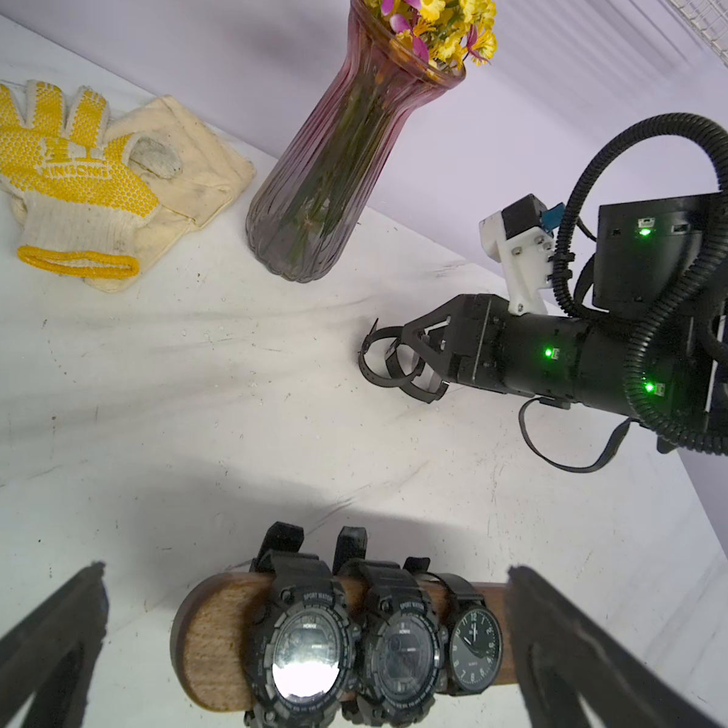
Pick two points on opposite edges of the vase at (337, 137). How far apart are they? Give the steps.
Physical span ~ 20.4 cm
Edge pixels: (256, 256), (403, 43)
Span in the image = sqrt((403 - 256)**2 + (256 - 43)**2) = 259 px
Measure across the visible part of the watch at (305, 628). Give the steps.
Physical span ~ 4.9 cm
Edge pixels: (252, 624), (357, 632)
Span in the image = sqrt((357 - 252)**2 + (632 - 624)**2) = 105 px
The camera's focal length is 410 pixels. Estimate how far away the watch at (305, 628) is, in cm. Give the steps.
Distance from the camera = focal length * physical span / span in the image = 410 * 4.9 / 105 = 19.1 cm
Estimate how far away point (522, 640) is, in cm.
9.0
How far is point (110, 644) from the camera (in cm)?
22.4
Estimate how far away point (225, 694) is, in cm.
17.2
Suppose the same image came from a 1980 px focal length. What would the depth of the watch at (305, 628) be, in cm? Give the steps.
Distance from the camera = focal length * physical span / span in the image = 1980 * 4.9 / 105 = 92.4 cm
